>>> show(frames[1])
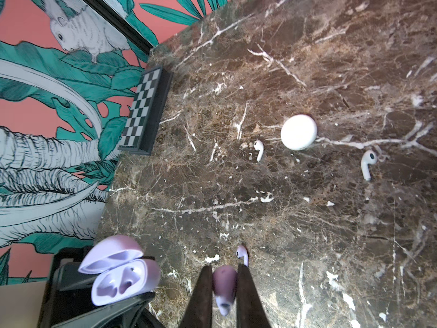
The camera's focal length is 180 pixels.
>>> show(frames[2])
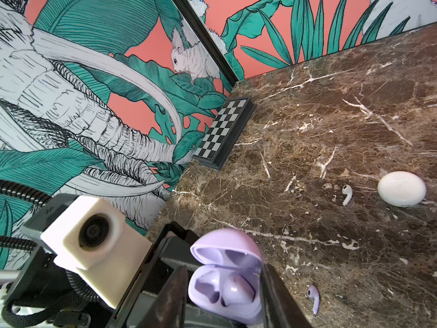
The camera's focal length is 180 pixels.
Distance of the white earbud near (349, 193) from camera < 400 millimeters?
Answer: yes
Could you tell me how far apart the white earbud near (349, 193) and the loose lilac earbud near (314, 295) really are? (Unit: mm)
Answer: 159
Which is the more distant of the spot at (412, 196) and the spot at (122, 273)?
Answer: spot at (412, 196)
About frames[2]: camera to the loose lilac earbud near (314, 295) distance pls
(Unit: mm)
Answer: 260
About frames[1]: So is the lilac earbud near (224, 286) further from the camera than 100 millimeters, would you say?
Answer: no
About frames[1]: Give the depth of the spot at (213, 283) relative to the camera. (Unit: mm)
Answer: 86
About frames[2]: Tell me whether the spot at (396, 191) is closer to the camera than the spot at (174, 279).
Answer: no
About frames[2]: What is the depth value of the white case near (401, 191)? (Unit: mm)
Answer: 249
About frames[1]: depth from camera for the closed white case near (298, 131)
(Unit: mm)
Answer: 263
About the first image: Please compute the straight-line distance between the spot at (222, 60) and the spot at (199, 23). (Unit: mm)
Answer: 210
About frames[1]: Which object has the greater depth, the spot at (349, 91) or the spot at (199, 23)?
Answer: spot at (199, 23)
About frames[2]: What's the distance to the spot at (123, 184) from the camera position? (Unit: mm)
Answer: 626
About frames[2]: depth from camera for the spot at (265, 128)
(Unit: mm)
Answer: 532
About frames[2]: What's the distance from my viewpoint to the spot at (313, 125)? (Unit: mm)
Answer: 429
